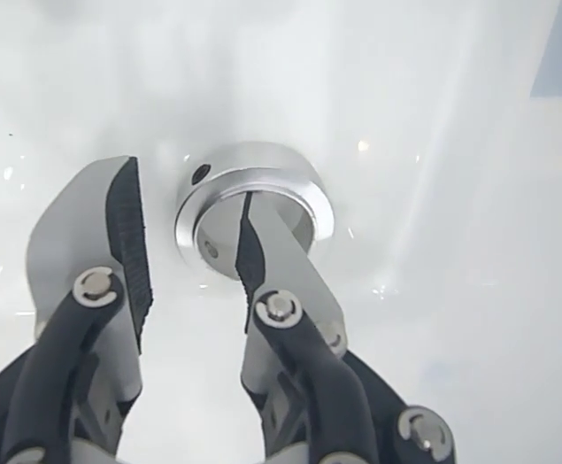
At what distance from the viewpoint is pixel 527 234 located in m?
0.169

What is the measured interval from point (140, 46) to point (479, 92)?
9.7 cm

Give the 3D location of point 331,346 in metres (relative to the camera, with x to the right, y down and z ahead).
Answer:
(0.010, 0.023, 0.091)

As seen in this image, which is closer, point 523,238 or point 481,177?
point 481,177

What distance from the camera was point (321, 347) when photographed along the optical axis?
8.7cm

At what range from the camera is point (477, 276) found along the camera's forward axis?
0.587 feet

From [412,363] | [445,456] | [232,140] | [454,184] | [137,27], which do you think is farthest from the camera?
[412,363]

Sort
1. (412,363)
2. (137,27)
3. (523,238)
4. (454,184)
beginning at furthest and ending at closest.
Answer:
(412,363), (523,238), (454,184), (137,27)

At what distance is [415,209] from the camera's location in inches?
6.02

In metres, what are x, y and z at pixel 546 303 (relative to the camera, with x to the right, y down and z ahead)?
(0.109, 0.029, 0.198)

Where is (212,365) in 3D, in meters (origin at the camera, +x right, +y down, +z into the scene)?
(-0.030, 0.060, 0.192)

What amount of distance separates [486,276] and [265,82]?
0.118 m

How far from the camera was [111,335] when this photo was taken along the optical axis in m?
0.081

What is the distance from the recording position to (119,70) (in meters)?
0.108

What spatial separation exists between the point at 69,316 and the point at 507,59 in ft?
0.428

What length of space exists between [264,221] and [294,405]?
0.051 m

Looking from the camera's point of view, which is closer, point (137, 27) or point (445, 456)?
point (445, 456)

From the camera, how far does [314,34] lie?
4.39 inches

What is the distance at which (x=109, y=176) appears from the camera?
0.106 meters

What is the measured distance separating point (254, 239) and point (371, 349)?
10.8 centimetres

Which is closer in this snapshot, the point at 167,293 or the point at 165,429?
the point at 167,293

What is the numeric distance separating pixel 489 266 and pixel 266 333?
0.121 m

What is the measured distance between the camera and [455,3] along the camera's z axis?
11.3cm
